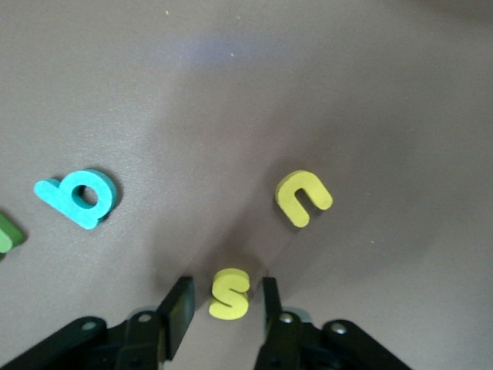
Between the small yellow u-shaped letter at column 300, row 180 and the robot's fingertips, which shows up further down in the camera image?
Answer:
The robot's fingertips.
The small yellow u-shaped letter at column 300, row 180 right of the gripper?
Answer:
Yep.
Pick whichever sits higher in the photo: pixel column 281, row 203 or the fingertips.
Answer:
Pixel column 281, row 203.
